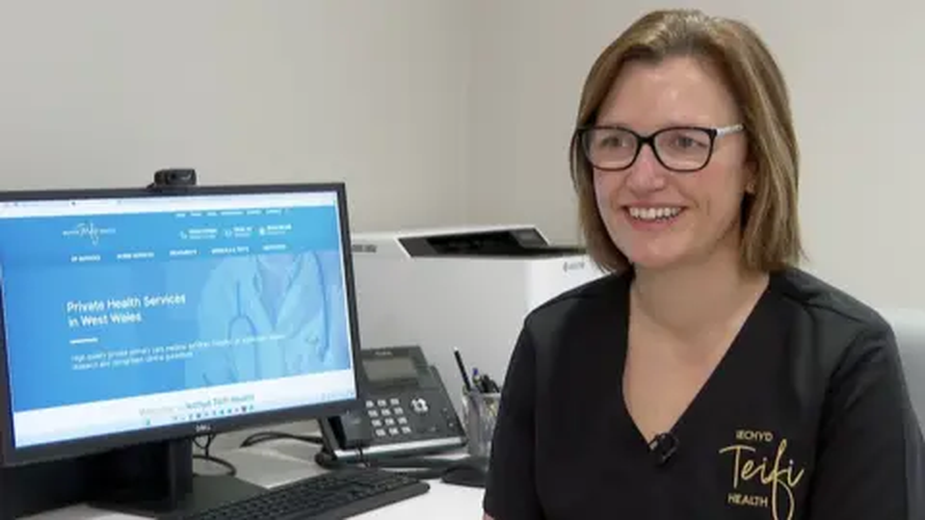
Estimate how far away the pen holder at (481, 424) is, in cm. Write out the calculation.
Opposite edges: (481, 392), (475, 457)
True size across the line of sight ~ 11.1 cm
Size in the image = sqrt((481 - 475)**2 + (457 - 392)**2) = 65 px
Focal length ~ 1180 px
Depth = focal length * true size / size in the image = 1180 * 11.1 / 65 = 201.5 cm
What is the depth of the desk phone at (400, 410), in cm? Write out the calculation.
Opposite edges: (318, 422), (462, 423)
True size across the line of sight ~ 25.0 cm
Size in the image = sqrt((462 - 318)**2 + (423 - 422)**2) = 144 px
Depth = focal length * true size / size in the image = 1180 * 25.0 / 144 = 204.9 cm
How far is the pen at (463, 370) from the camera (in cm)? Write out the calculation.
Opposite edges: (455, 348), (470, 391)
True size across the line of sight ~ 8.0 cm
Size in the image = sqrt((470 - 455)**2 + (391 - 348)**2) = 46 px
Depth = focal length * true size / size in the image = 1180 * 8.0 / 46 = 205.2 cm
